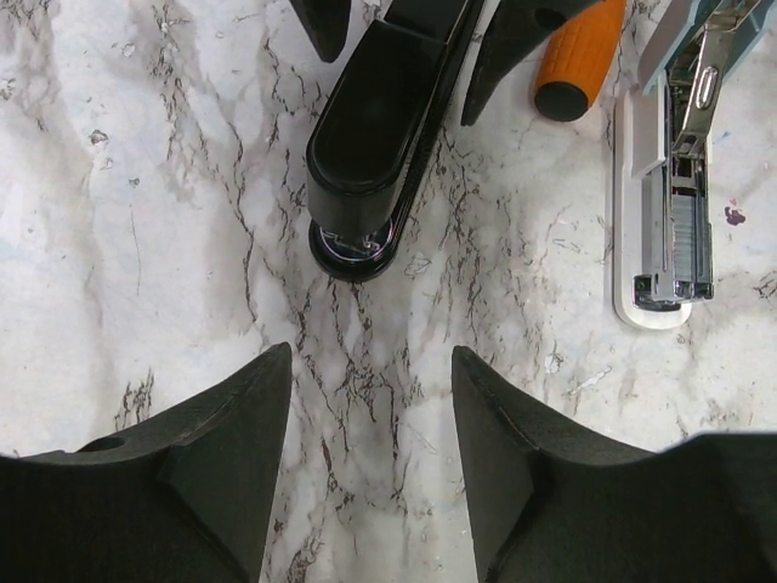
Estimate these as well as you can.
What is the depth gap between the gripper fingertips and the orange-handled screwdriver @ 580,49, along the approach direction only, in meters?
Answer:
Around 0.112 meters
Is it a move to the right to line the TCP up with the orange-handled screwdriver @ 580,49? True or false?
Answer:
True
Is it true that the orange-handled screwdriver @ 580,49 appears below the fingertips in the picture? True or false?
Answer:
False
